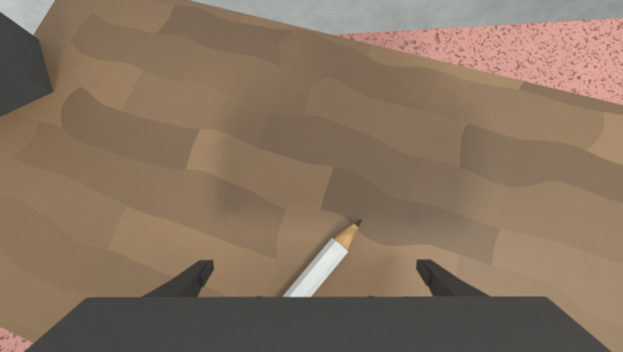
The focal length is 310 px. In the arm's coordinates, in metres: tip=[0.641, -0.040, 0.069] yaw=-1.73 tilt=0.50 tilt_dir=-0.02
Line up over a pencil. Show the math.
Pencil: at (323, 264)
Spot straight below the gripper: (316, 263)
Error right in the picture ≈ 0.003 m
Error up in the picture ≈ -0.001 m
Picture right, in the arm's axes = (cos(yaw), sin(yaw)) = (cos(-1.73), sin(-1.73)) = (-0.159, -0.987)
Picture up, in the arm's axes = (-sin(yaw), cos(yaw)) = (0.987, -0.159)
Move = error right × picture right + error up × picture up = 0.003 × (-0.159, -0.987) + (-0.001) × (0.987, -0.159) = (-0.001, -0.003) m
Goal = tip + move = (0.641, -0.040) + (-0.001, -0.003) = (0.640, -0.043) m
Distance to move = √((-0.001)² + (-0.003)²) = 0.003 m
Lined up before the move (within 0.02 m)? 0.003 < 0.02, so yes
